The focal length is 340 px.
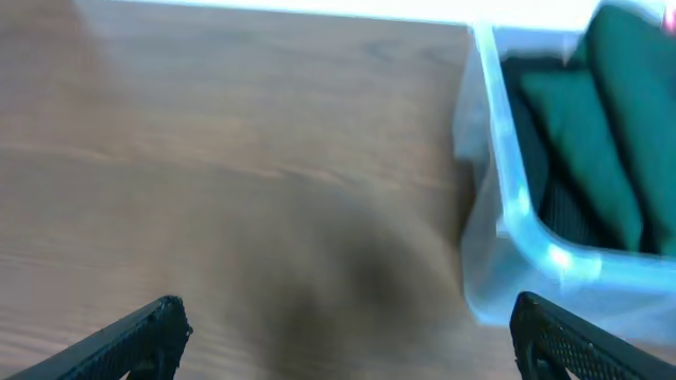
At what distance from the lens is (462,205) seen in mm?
328

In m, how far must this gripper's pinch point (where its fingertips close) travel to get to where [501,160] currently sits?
0.13

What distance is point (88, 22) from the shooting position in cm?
52.0

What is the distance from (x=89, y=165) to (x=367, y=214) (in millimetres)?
286

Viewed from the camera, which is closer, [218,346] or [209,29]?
[218,346]

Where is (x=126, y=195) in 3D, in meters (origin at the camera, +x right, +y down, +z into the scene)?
(-0.204, 0.005, 0.324)

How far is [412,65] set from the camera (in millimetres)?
468

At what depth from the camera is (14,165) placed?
34.3 centimetres

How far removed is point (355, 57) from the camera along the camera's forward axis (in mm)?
477

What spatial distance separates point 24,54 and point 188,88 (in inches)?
9.78

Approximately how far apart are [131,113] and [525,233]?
0.42 metres

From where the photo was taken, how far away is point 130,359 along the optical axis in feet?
0.25

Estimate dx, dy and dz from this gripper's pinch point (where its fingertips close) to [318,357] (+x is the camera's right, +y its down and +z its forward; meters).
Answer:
(-0.015, 0.085, 0.148)

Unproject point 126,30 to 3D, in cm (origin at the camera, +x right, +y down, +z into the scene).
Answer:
(-32.1, -24.1, 50.8)

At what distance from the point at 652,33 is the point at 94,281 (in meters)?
0.42

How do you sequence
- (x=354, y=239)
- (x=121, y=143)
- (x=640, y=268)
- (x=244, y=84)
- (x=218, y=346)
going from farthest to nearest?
(x=244, y=84) > (x=121, y=143) > (x=354, y=239) > (x=218, y=346) > (x=640, y=268)

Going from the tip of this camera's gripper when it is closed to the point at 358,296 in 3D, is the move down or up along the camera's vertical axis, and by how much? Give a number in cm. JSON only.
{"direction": "down", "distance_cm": 5.0}

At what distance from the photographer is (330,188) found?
0.34 meters

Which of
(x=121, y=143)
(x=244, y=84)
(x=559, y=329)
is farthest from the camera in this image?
(x=244, y=84)

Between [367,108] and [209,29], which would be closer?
[367,108]

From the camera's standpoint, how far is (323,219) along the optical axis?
314 millimetres

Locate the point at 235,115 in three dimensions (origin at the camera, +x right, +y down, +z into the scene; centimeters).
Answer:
(-12.3, -8.7, 39.7)

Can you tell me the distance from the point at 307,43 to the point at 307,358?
0.42 metres

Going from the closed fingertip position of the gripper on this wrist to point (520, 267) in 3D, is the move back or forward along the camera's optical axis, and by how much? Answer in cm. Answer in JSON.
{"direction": "forward", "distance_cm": 8.7}

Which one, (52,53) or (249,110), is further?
(52,53)

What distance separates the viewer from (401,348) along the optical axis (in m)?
0.25

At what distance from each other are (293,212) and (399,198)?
0.336 ft
